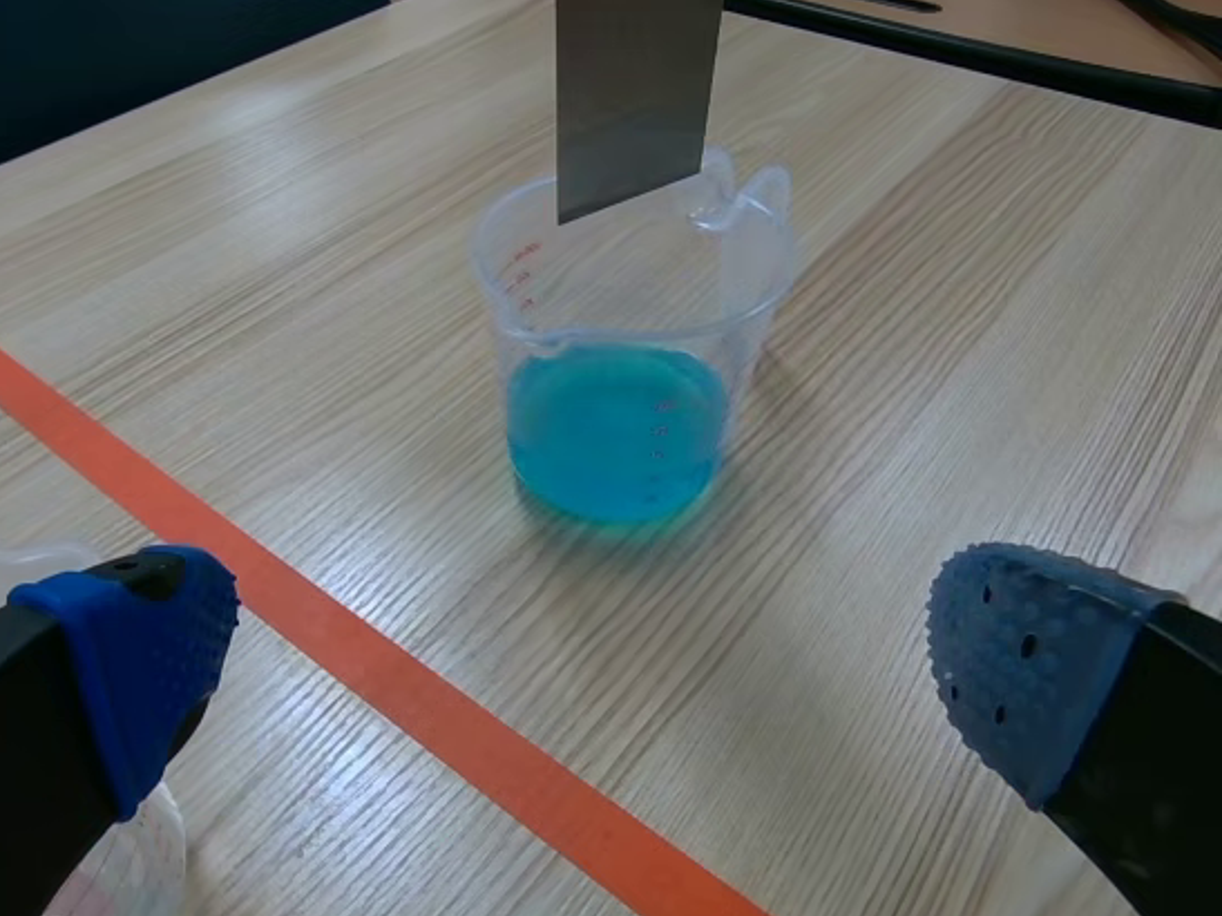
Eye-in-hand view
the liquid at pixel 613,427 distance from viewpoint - 259 mm
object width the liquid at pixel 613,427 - 67 mm
